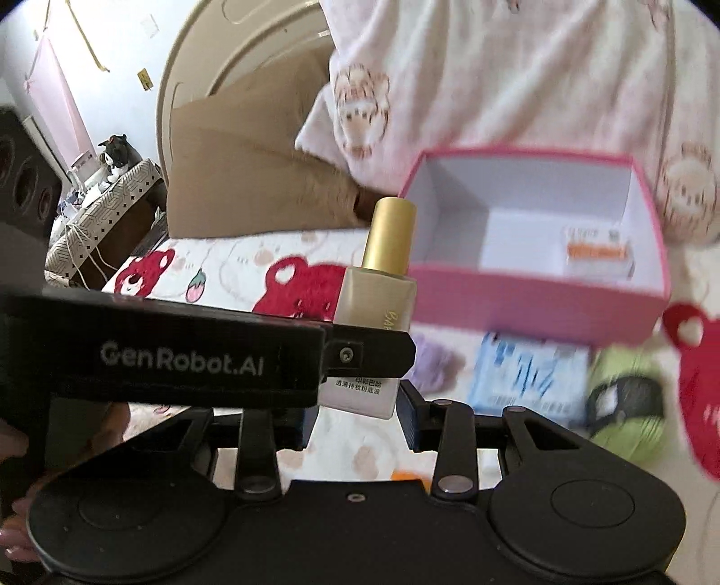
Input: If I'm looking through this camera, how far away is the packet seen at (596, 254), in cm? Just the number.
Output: 32.5
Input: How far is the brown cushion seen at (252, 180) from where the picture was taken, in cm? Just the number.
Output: 60.2
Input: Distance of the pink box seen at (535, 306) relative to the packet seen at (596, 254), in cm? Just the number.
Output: 13.2
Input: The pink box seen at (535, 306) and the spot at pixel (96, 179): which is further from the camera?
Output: spot at pixel (96, 179)
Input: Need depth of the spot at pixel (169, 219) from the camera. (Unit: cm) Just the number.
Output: 81.2
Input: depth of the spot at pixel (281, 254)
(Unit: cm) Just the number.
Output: 58.6
